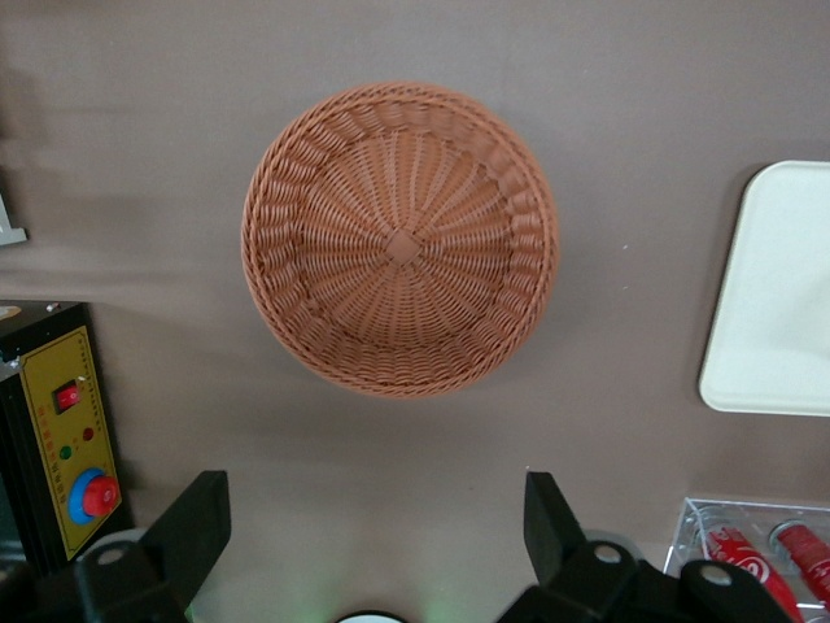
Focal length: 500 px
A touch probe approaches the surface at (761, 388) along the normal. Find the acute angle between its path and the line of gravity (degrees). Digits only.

1

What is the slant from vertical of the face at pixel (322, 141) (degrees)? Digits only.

34

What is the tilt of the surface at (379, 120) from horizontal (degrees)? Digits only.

58

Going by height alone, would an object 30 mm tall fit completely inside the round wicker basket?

yes

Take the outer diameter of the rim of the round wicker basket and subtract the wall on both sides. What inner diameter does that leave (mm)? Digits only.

273

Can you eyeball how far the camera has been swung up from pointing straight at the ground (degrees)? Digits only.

17

